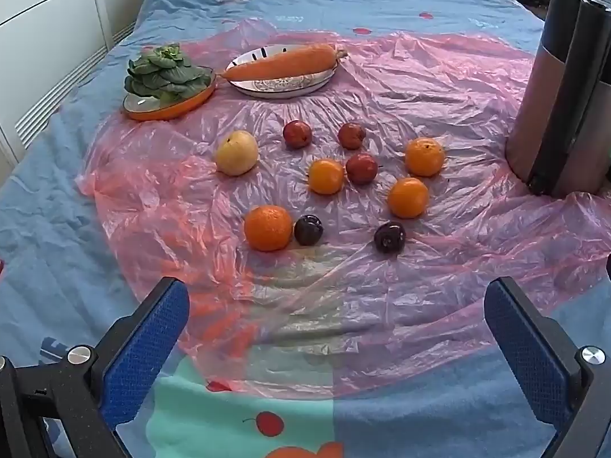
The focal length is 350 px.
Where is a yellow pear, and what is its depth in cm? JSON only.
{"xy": [237, 153], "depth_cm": 37.4}
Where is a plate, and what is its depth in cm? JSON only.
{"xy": [287, 84], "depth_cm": 54.0}
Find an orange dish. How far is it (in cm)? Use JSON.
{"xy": [173, 110], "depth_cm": 48.3}
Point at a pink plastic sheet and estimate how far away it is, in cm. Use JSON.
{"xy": [446, 92], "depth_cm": 49.9}
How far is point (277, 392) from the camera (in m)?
0.213
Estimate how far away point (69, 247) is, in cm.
30.9
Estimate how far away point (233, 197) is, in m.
0.356
